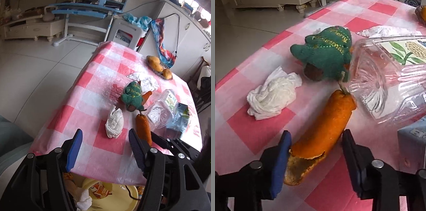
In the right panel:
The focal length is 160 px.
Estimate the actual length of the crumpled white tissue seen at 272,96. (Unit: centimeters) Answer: 6.4 cm.
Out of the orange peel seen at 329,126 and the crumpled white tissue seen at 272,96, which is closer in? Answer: The orange peel.
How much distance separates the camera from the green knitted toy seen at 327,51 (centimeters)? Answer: 14.3 cm.
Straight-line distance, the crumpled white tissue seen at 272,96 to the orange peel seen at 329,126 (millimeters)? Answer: 64 mm.
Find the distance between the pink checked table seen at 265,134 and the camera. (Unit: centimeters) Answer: 13.6 cm.
